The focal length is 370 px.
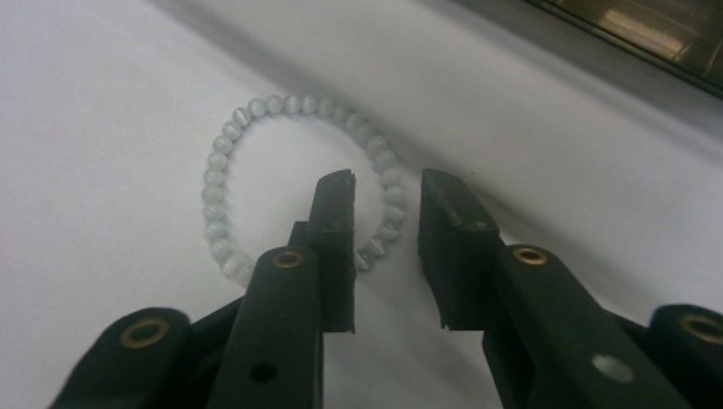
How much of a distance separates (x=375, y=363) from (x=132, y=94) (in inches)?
4.67

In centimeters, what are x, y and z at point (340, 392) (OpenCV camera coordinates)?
(-0.5, 4.9, 9.6)

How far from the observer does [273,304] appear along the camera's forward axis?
6.0 cm

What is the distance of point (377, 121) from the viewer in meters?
0.12

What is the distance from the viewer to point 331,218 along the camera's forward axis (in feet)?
0.26

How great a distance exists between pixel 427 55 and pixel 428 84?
0.041 feet

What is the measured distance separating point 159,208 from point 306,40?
0.08m

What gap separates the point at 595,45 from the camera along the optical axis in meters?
0.13

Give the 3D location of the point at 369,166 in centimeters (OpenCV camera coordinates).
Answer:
(0.3, -1.2, 11.8)

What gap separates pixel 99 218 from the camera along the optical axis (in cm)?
11.1

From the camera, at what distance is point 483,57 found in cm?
13.2

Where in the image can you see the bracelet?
(217,161)

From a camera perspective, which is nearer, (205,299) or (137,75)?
(205,299)

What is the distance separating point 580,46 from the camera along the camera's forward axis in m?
0.13

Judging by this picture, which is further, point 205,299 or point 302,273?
point 205,299

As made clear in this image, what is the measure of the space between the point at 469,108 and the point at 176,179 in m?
0.10

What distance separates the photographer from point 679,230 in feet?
0.36
